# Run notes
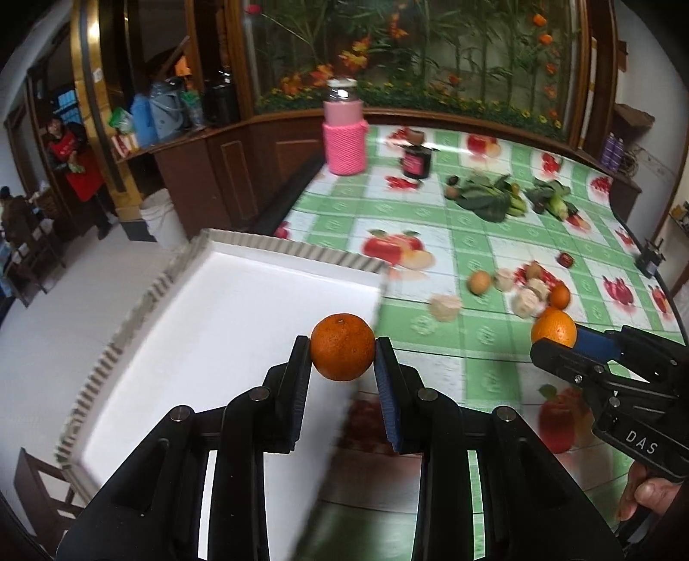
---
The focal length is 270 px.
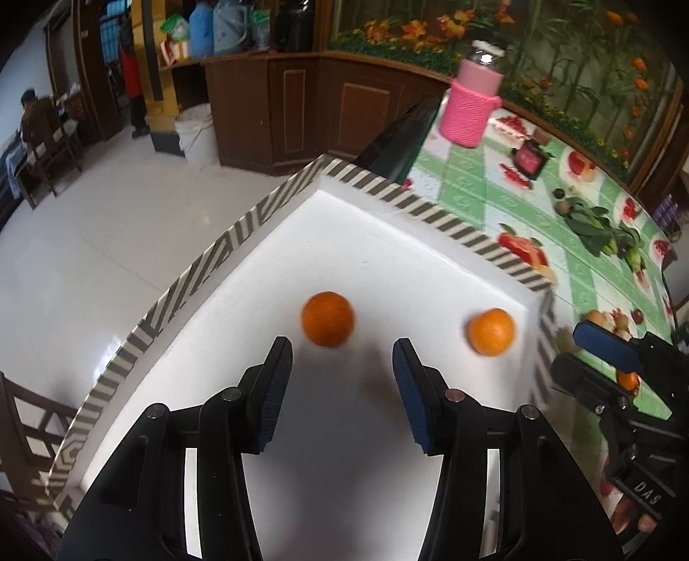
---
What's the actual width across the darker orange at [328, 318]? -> 3.1 cm.
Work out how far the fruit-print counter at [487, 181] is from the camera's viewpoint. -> 31.4 cm.
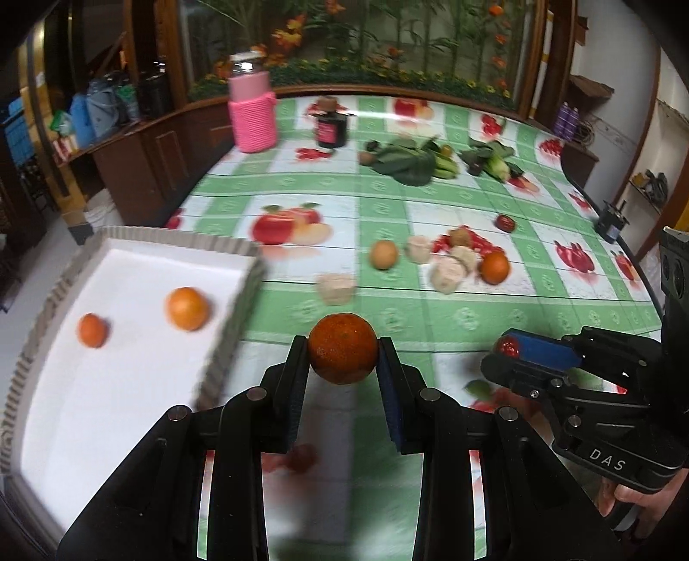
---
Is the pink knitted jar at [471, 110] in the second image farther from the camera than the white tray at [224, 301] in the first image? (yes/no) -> Yes.
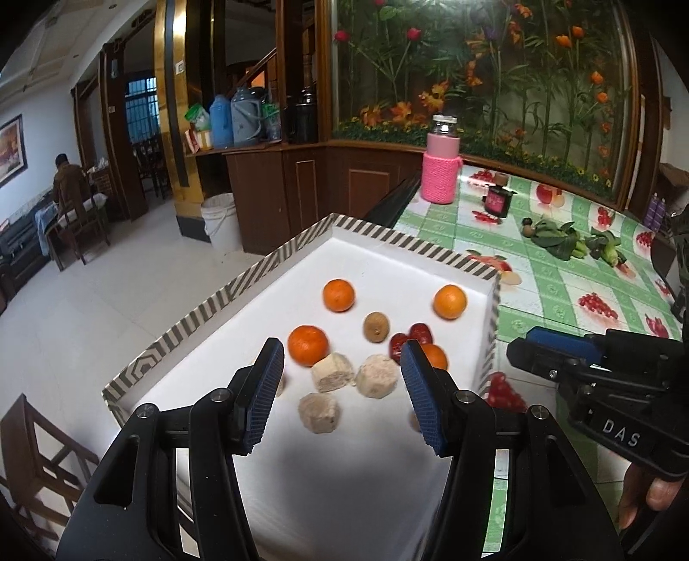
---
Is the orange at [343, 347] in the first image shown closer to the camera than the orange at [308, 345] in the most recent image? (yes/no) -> Yes.
